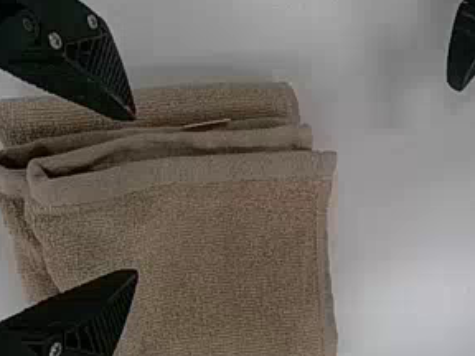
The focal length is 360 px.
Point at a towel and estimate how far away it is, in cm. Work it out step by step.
Pixel: (182, 195)
Opposite edges: (14, 238), (327, 238)
Span in the image = 327 - 14 = 313 px
Actual span ~ 18.8 cm
Distance = focal length * actual span / span in the image = 360 * 18.8 / 313 = 21.6 cm
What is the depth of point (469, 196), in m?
0.304
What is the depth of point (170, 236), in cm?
21.9
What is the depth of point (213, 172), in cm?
21.3
